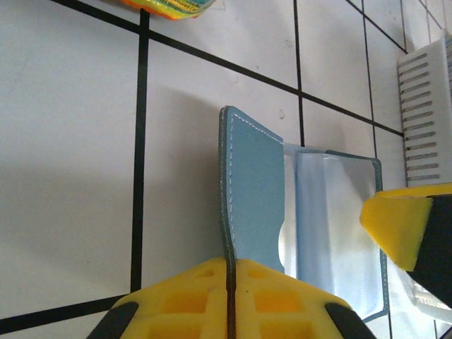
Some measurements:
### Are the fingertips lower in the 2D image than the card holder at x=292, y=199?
yes

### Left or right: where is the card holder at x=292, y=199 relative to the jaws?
right

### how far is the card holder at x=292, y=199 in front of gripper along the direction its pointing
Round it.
6 centimetres

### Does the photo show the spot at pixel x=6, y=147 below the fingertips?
no

